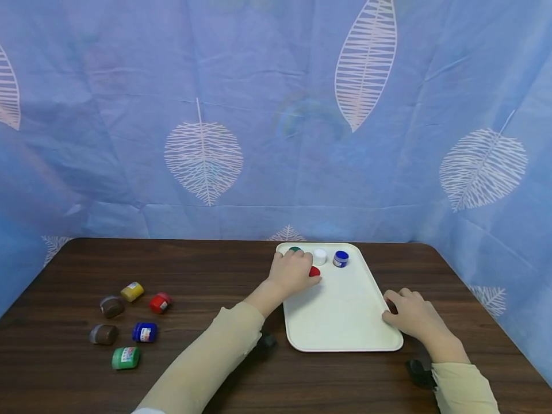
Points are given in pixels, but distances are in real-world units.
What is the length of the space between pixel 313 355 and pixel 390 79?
564 mm

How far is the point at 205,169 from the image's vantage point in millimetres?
590

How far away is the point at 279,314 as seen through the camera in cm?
55.6

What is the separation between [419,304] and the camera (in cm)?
52.9

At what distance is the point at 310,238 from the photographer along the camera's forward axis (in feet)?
2.49

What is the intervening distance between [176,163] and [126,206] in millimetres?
198

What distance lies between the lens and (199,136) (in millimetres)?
537

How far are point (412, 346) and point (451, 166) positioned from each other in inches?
17.27

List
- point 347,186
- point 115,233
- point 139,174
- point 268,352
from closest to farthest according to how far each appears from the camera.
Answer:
point 268,352 < point 139,174 < point 347,186 < point 115,233

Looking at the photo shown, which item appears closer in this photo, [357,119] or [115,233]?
[357,119]

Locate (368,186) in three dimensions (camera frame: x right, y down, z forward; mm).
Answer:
(211, -53, 646)

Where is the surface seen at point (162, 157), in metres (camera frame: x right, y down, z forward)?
(-0.238, -0.116, 0.558)

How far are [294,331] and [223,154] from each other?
41.6cm

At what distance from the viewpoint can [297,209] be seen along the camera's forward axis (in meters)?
0.69

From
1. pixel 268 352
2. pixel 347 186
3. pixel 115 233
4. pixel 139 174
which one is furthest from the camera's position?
pixel 115 233

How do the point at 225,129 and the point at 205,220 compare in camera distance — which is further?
the point at 205,220

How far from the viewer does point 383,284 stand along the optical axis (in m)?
0.65

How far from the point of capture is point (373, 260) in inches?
28.12

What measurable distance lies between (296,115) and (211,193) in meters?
0.27

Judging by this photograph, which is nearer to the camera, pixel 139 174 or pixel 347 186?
pixel 139 174

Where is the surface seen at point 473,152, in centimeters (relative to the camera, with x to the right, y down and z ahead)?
(42.9, -13.3, 63.1)

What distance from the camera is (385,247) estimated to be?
0.77 m

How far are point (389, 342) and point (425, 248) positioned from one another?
36.3cm
